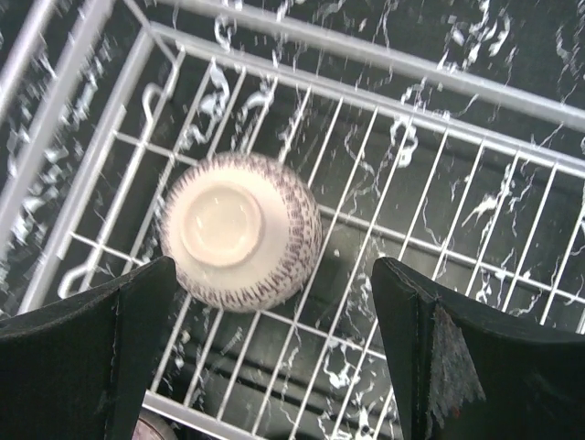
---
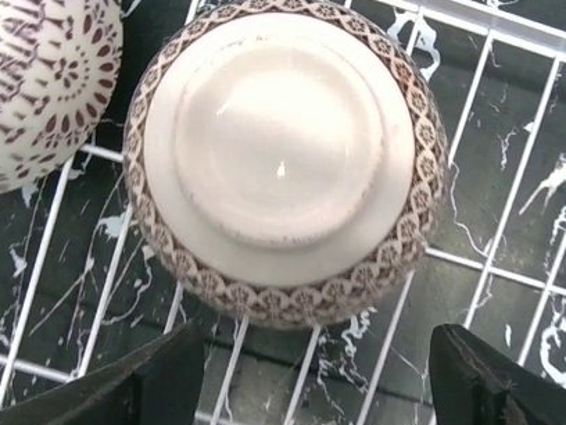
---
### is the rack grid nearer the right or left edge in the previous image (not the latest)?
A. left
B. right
A

